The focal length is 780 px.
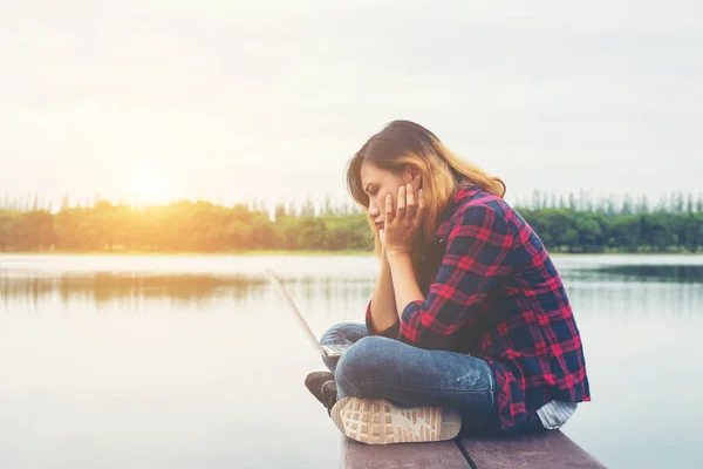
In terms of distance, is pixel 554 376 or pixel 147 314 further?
pixel 147 314

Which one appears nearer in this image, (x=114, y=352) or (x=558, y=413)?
(x=558, y=413)

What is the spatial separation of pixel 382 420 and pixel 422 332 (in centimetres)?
29

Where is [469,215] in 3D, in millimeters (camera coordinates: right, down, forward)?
(329, -54, 2172)

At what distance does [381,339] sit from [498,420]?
0.42 metres

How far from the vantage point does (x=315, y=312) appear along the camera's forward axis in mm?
11727

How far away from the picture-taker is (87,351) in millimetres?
8453

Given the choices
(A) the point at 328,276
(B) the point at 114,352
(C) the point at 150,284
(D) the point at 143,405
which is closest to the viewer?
(D) the point at 143,405

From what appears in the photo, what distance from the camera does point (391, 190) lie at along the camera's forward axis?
97.0 inches

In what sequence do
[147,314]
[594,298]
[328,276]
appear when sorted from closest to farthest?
[147,314], [594,298], [328,276]

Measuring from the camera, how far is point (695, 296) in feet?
52.3

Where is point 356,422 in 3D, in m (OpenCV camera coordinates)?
(0.02, 0.56, 2.30)

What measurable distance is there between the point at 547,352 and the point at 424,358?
359mm

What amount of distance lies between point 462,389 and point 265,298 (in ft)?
43.0

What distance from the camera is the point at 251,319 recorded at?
1128 centimetres

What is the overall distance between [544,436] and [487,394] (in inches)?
10.1

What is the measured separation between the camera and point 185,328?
399 inches

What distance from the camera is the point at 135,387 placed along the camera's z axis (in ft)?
21.5

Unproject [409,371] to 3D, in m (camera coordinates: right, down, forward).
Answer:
(0.16, 0.39, 2.20)

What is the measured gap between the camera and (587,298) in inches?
584

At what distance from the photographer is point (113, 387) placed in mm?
6598

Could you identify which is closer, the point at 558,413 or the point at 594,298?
the point at 558,413

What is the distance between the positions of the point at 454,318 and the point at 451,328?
0.12 feet
